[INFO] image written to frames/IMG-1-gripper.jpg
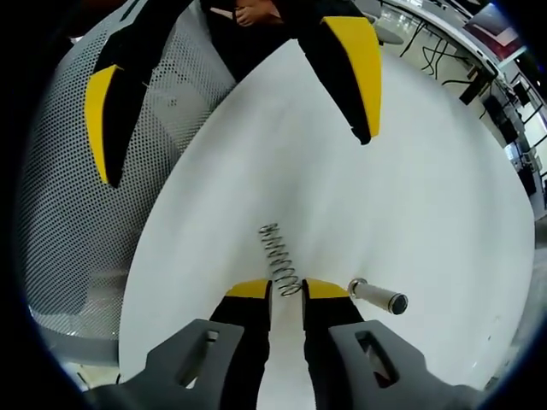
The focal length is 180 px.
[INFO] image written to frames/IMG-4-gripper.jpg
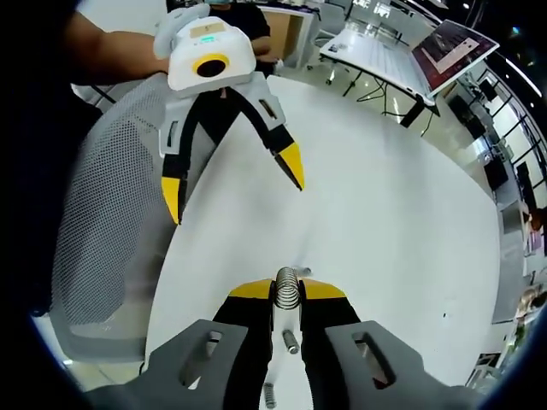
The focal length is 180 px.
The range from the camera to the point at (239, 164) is 29.7 centimeters.
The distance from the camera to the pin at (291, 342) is 17.2 centimeters.
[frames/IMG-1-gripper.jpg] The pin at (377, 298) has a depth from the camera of 8.2 centimeters.
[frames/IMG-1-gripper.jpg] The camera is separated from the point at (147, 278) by 12.2 centimeters.
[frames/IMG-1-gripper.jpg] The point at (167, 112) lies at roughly 14.5 centimeters from the camera.
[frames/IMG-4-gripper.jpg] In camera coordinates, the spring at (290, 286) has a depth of 10.7 centimeters.
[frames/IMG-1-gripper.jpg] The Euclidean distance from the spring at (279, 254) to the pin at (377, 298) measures 7.6 centimeters.
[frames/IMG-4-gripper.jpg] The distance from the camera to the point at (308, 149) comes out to 32.6 centimeters.
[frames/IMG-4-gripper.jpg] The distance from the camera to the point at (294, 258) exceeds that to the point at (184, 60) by 16.8 centimeters.
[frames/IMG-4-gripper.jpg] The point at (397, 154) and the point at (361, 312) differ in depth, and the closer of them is the point at (361, 312).
